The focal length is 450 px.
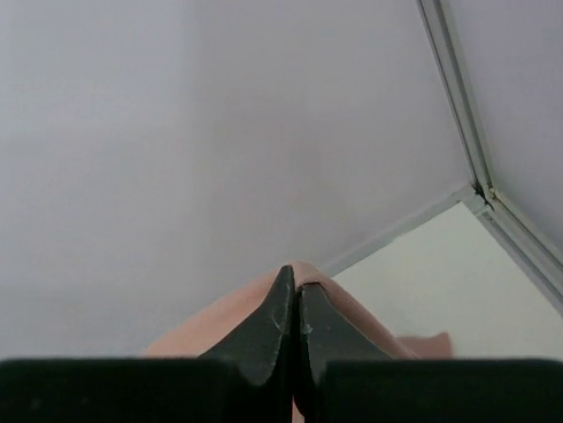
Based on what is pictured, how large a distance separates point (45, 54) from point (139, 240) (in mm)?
305

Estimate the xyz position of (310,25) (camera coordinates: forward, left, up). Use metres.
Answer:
(0.578, -0.038, 0.239)

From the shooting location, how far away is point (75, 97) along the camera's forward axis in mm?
565

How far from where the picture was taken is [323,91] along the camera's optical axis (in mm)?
639

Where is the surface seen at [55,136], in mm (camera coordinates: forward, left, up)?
(590, 291, 97)

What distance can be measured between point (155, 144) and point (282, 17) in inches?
9.42

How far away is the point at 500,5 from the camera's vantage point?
0.454 metres

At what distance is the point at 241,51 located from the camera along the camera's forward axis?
22.75 inches

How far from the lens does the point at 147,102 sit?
59.1 cm

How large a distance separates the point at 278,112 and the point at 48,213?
361 millimetres

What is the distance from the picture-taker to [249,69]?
0.595 m

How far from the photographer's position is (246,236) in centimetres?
77.1

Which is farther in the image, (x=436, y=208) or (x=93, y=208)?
(x=436, y=208)

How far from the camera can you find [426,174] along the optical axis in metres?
0.781

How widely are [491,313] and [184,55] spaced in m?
0.555

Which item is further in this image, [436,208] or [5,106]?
[436,208]

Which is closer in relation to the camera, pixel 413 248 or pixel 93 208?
pixel 93 208

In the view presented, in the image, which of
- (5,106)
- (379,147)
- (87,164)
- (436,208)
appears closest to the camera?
(5,106)

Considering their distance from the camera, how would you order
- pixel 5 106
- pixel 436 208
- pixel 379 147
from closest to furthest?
pixel 5 106 < pixel 379 147 < pixel 436 208

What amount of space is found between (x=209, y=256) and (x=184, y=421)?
761mm

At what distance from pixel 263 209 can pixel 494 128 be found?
378mm

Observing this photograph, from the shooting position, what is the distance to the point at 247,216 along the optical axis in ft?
2.449

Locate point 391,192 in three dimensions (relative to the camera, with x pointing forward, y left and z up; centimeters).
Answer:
(78.9, -19.5, 3.4)
